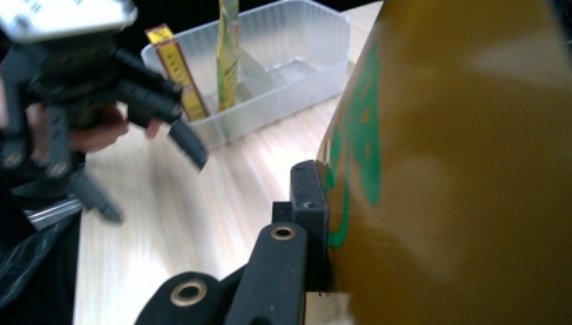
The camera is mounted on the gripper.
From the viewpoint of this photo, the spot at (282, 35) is 17.8 in away.
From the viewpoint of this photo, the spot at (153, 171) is 13.7 in away.
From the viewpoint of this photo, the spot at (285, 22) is 17.5 in away.
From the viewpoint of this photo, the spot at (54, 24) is 6.5 in away.
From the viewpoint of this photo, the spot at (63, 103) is 7.8 in away.
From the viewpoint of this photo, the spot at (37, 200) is 45.1 in away.
